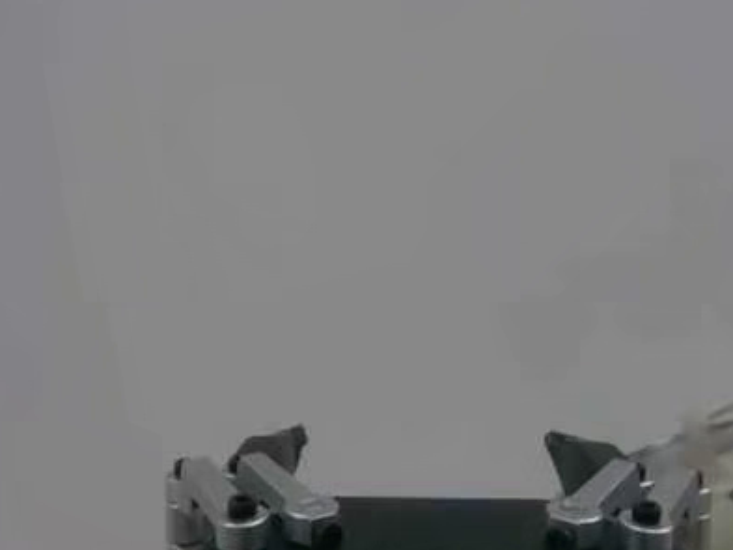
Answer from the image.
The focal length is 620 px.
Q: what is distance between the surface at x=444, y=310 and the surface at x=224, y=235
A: About 24.8 cm apart.
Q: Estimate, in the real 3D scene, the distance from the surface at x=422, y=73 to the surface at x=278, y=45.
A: Around 16.0 cm, point to point.
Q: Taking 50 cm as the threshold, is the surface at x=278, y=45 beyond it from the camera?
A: Yes
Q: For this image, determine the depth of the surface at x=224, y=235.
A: Estimated at 66.8 cm.
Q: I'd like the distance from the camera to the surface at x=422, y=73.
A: 66.4 cm or so.
